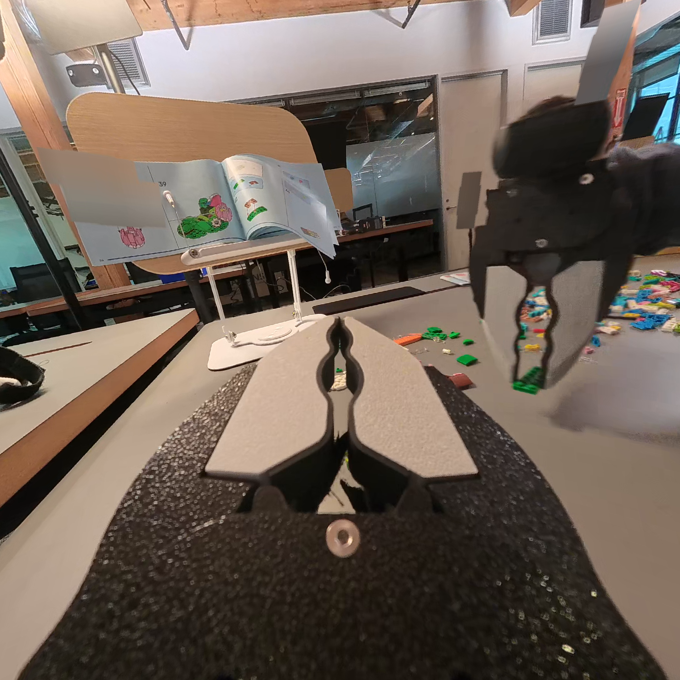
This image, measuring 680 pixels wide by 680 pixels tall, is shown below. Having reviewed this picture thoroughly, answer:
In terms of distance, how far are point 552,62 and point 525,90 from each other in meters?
0.373

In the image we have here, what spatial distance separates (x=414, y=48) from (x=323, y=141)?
3.160 m

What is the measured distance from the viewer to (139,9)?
2.765 meters

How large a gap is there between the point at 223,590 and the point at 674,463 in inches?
9.96

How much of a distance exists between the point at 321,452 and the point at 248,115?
57.0cm

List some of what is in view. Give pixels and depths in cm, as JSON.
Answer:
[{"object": "green plate", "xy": [528, 380], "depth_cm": 22.0}, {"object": "white stand", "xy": [254, 342], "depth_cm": 49.2}, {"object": "open instruction booklet", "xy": [220, 209], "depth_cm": 41.2}]

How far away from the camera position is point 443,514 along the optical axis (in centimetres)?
5.8

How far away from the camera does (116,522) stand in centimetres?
5.5

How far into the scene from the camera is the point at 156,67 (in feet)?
9.735

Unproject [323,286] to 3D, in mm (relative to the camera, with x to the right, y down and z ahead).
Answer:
(-111, -361, 1918)

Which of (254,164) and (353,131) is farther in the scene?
(353,131)

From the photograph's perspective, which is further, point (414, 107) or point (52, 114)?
point (414, 107)

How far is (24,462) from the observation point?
0.745 feet

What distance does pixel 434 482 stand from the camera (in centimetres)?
6.3

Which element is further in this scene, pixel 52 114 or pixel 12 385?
pixel 52 114

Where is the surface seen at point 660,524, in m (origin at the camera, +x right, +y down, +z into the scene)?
(0.158, 0.091, 0.141)

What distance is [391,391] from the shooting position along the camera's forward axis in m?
0.085

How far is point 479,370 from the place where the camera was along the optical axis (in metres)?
0.303
